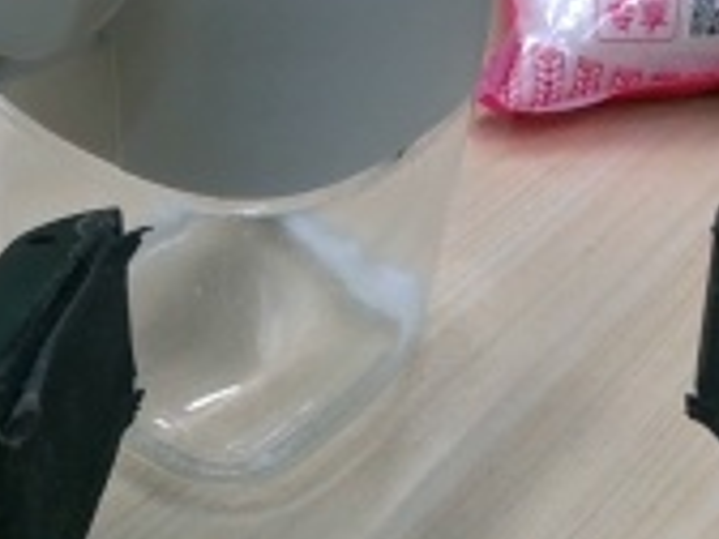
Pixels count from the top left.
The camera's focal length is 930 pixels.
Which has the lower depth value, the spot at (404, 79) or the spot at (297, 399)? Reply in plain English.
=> Of the spot at (404, 79) and the spot at (297, 399), the one in front from the camera's view is the spot at (404, 79).
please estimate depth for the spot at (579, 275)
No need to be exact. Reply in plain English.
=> From the lens, the spot at (579, 275) is about 23 centimetres away.
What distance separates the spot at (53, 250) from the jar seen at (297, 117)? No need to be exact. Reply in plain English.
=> The straight-line distance between the spot at (53, 250) and the jar seen at (297, 117) is 4 centimetres.
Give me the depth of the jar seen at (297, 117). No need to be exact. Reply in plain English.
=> The range from the camera to the jar seen at (297, 117) is 12 centimetres.
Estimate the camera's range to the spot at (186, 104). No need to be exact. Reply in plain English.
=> The spot at (186, 104) sits 11 centimetres from the camera.
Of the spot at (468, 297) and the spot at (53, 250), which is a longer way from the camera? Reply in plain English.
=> Of the spot at (468, 297) and the spot at (53, 250), the one with the larger depth is the spot at (468, 297).
